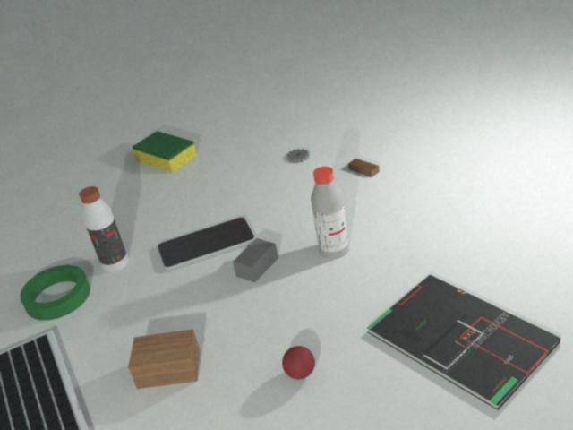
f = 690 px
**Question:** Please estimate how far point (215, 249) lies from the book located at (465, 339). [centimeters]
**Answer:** 43.6 cm

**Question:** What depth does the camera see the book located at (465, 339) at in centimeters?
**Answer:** 89.3 cm

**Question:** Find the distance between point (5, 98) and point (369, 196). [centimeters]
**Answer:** 111.7 cm

